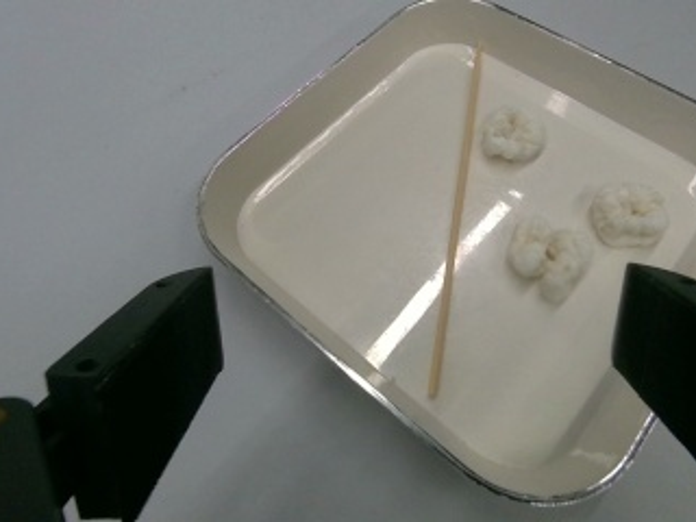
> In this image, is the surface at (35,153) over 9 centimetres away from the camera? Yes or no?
yes
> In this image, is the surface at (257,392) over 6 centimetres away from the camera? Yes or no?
yes
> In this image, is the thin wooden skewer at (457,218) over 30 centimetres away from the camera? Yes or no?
no
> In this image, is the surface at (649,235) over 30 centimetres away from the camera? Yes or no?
no
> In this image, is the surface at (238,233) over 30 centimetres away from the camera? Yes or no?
no
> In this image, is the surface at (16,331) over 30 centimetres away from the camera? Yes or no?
no
